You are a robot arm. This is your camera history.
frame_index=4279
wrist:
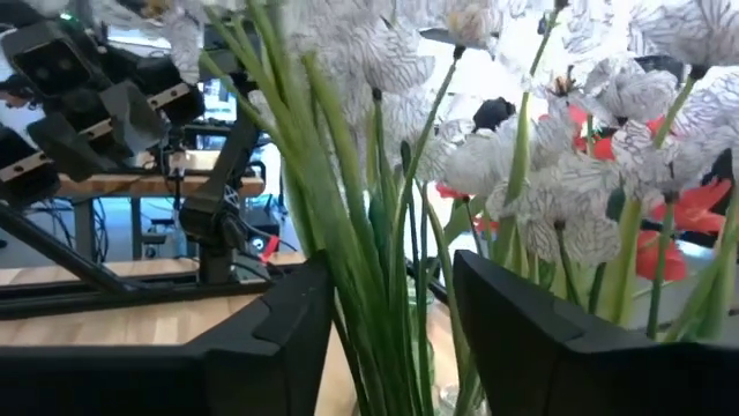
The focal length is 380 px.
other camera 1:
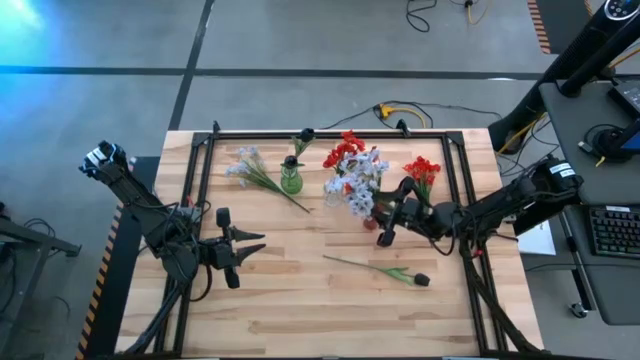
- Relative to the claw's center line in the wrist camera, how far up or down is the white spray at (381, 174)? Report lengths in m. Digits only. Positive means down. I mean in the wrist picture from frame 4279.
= -0.026
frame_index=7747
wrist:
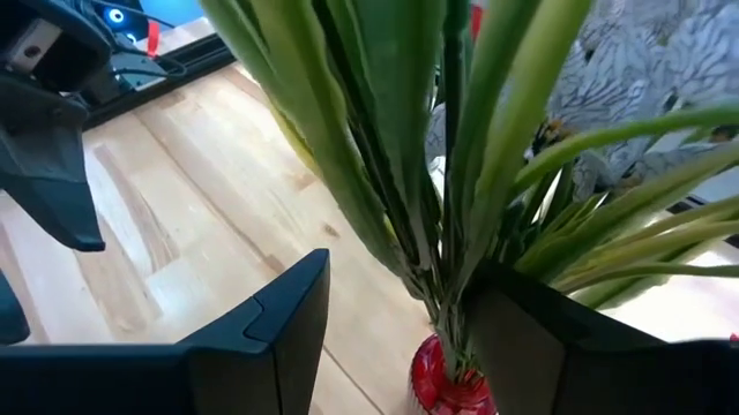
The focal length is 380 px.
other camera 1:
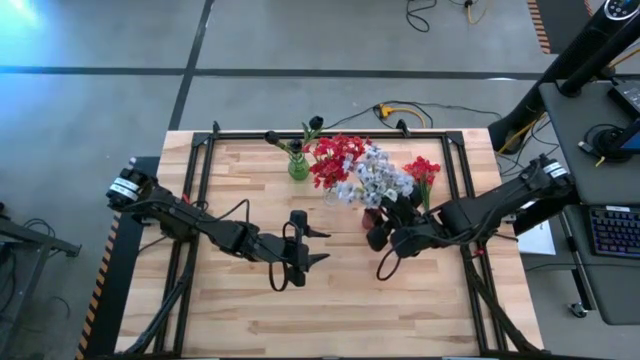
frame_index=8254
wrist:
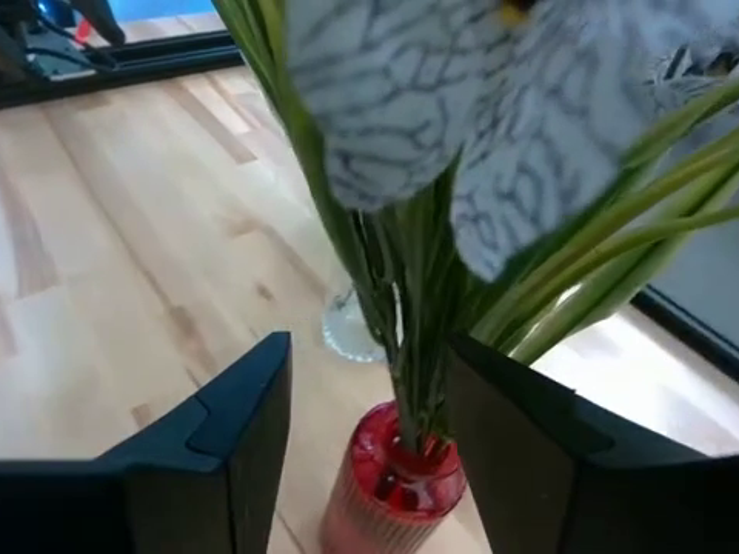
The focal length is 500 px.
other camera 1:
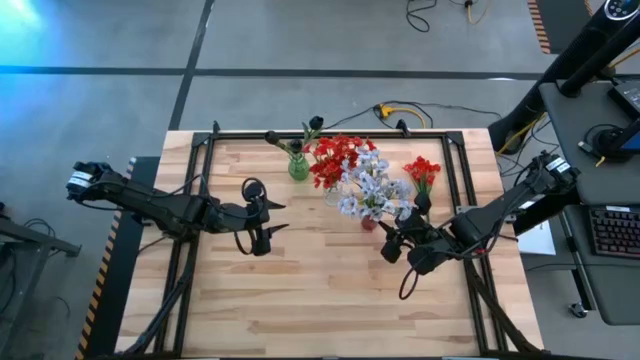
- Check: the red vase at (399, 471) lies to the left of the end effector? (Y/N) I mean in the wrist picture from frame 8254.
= N
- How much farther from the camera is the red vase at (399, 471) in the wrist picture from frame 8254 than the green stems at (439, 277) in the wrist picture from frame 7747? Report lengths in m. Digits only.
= 0.090
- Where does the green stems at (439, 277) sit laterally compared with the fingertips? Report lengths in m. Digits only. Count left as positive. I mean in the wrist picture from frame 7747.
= -0.008
